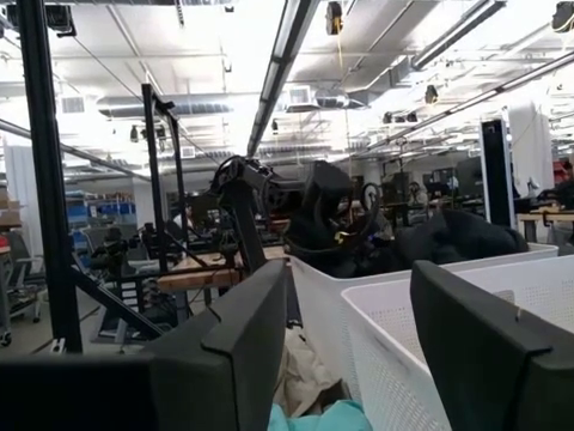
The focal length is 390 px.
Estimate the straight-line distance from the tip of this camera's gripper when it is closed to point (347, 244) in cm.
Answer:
45.3

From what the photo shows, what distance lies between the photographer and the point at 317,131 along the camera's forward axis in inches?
215.32

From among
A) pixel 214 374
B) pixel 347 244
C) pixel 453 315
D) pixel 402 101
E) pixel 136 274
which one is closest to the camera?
pixel 214 374

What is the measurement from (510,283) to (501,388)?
1.179ft

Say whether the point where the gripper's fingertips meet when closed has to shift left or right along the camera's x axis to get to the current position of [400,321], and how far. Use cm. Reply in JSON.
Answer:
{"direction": "right", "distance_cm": 9.3}

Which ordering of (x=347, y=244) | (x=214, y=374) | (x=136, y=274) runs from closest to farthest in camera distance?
(x=214, y=374)
(x=347, y=244)
(x=136, y=274)

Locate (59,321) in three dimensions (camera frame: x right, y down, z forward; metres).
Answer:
(-0.422, 0.197, 0.739)

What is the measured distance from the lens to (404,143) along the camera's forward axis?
5435 millimetres

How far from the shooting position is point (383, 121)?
5.39 m

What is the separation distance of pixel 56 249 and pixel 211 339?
78.7 centimetres

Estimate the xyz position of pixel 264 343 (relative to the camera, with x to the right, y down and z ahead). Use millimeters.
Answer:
(-4, 26, 81)

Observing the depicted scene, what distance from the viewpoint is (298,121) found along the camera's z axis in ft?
17.89

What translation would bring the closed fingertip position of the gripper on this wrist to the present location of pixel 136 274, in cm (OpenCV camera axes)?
(-91.1, 33.6, 225.0)

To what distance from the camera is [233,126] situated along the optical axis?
17.685 feet

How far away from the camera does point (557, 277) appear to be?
1.224ft

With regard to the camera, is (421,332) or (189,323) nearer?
(189,323)

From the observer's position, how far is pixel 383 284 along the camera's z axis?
1.220 feet

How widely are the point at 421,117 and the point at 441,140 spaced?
1.467 ft

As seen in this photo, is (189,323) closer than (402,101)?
Yes

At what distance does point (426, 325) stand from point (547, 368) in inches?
1.56

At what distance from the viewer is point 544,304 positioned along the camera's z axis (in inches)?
14.65

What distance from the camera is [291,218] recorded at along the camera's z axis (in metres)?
0.60

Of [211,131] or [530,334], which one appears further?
[211,131]

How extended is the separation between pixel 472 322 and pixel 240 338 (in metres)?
0.04

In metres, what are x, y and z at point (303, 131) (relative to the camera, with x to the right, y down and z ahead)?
(0.235, -1.195, 5.463)

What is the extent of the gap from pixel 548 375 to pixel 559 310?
1.347ft

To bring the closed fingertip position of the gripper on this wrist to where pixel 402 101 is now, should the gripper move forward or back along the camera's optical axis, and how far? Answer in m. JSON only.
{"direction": "forward", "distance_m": 5.193}
